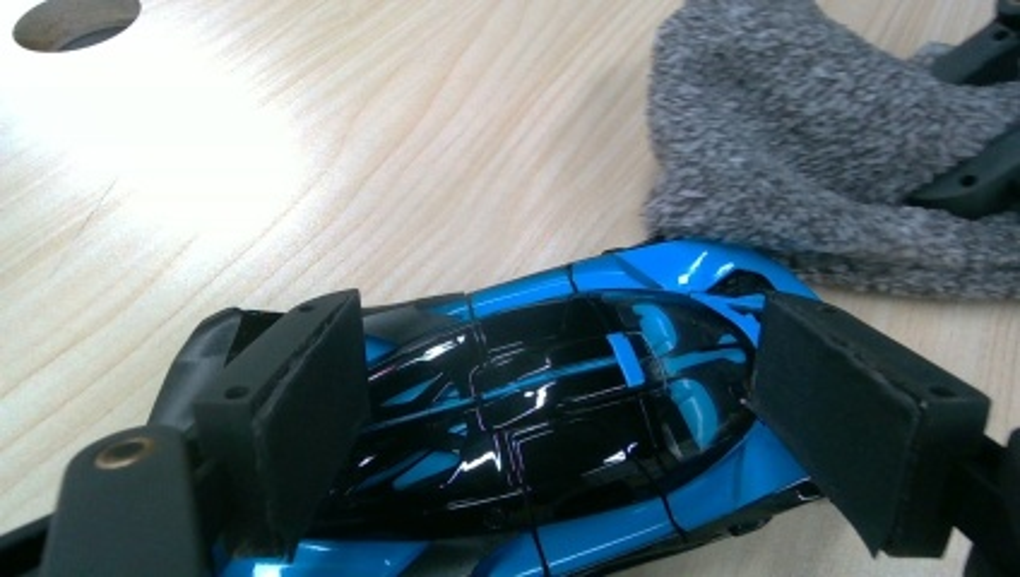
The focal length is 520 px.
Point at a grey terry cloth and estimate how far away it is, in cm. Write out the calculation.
Location: (809, 126)
Edges: (653, 137), (975, 153)
Size in the image = √((975 - 653)² + (153 - 137)²) = 322 px
Real size ≈ 8.0 cm
Depth = focal length · real size / size in the image = 520 · 8.0 / 322 = 12.9 cm
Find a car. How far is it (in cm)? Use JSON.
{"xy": [564, 453], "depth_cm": 8.6}
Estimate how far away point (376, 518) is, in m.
0.08
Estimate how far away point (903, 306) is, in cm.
14.6
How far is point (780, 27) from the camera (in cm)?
14.0
